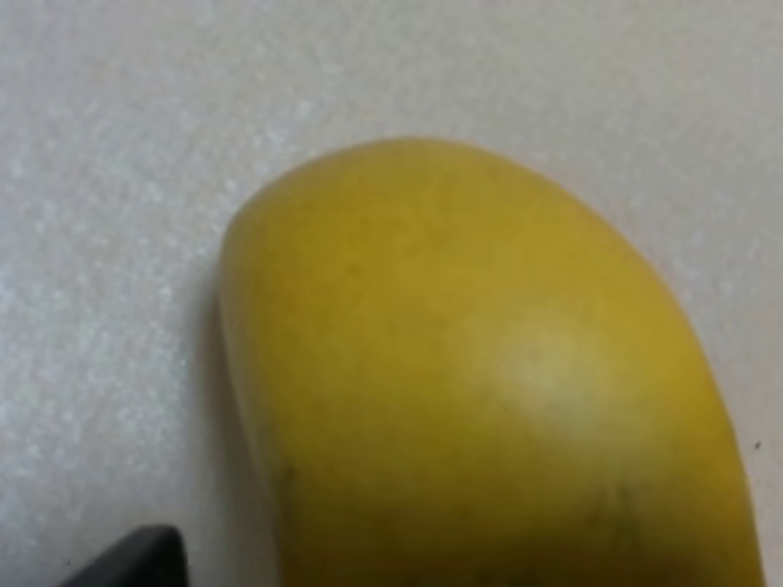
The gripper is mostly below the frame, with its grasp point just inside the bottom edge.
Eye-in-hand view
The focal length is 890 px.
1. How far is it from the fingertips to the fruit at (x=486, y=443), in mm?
I'd put it at 40 millimeters.
